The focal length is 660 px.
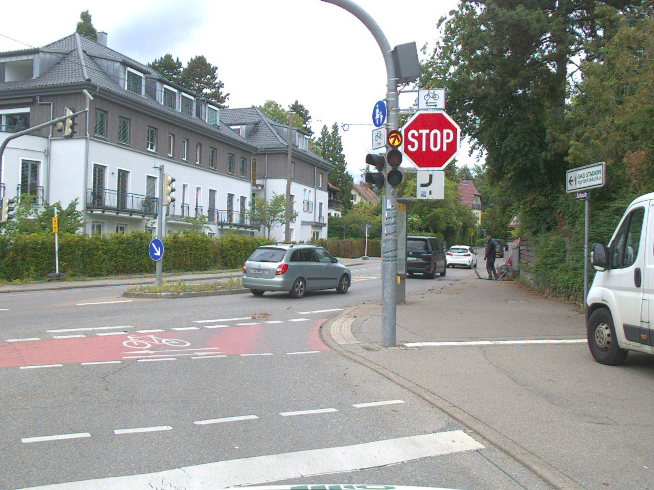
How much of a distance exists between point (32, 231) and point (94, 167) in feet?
17.8

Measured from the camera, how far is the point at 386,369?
821 cm

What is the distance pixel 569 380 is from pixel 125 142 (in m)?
35.9

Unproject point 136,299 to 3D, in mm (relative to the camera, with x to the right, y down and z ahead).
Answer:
(-5042, 1379, 17364)

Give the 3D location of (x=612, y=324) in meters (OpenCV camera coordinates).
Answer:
(3.79, 1.00, 8.87)

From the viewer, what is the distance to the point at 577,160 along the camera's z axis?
629 inches

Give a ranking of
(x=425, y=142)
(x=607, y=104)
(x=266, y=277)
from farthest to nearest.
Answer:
(x=266, y=277) → (x=607, y=104) → (x=425, y=142)

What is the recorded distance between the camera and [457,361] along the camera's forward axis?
8833 mm

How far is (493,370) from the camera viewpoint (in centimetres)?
821

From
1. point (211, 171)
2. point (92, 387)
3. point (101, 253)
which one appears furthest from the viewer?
point (211, 171)

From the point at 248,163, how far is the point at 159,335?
4488 centimetres

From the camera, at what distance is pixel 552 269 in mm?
18833

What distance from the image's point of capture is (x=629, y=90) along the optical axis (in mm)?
15366

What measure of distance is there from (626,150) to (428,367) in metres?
9.11

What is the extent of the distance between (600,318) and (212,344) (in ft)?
18.3

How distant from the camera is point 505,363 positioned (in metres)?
8.73

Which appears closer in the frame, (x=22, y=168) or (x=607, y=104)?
(x=607, y=104)

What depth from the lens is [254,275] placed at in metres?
18.1

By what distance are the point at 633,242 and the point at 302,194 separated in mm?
56546

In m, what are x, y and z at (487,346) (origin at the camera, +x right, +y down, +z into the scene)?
(2.44, 1.48, 10.16)

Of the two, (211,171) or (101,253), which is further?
(211,171)

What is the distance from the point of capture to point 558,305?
628 inches
